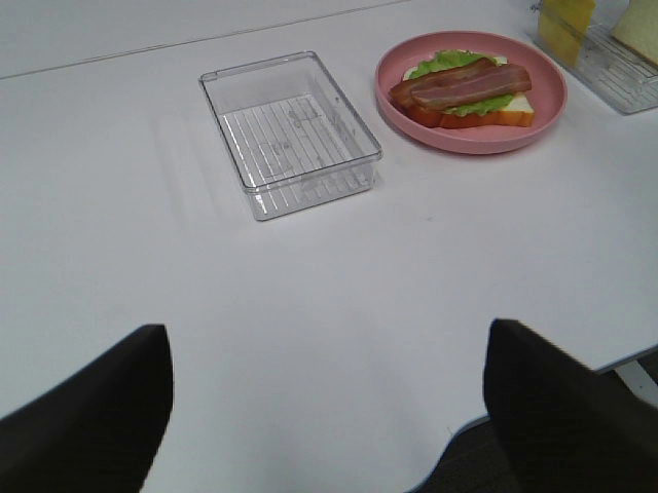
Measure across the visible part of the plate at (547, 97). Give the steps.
Actual size ≈ 20.3 cm
Edge pixels: (375, 92), (567, 92)
Size in pixels = 567 − 375 = 192 px
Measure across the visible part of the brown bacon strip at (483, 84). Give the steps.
Actual size ≈ 13.3 cm
Edge pixels: (414, 100), (528, 74)
Size in pixels = √((528 − 414)² + (100 − 74)²) = 117 px
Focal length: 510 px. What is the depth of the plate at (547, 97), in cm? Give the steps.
Distance from the camera = focal length × actual size / size in pixels = 510 × 20.3 / 192 = 53.9 cm
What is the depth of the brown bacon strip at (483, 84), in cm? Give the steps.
Distance from the camera = focal length × actual size / size in pixels = 510 × 13.3 / 117 = 58.0 cm
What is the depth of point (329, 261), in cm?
44.3
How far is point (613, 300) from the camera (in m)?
0.42
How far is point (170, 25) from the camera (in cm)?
71.2
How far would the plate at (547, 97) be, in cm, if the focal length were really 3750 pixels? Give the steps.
Distance from the camera = focal length × actual size / size in pixels = 3750 × 20.3 / 192 = 396.5 cm
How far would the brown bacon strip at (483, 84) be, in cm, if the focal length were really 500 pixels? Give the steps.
Distance from the camera = focal length × actual size / size in pixels = 500 × 13.3 / 117 = 56.8 cm
